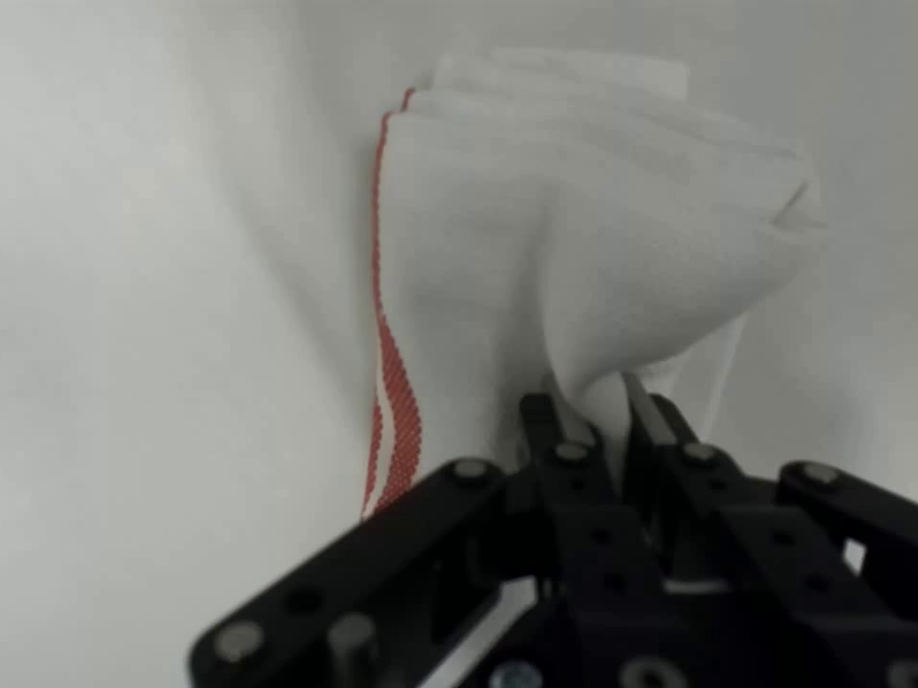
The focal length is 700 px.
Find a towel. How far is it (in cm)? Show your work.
Pixel: (598, 216)
Edges: (374, 279), (774, 290)
Apparent size = sqrt((774 - 374)**2 + (290 - 279)**2) = 400 px
True size ~ 9.1 cm
Distance from the camera = focal length * true size / apparent size = 700 * 9.1 / 400 = 15.9 cm
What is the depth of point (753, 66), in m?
0.17
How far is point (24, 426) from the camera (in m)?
0.22
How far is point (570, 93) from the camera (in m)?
0.16
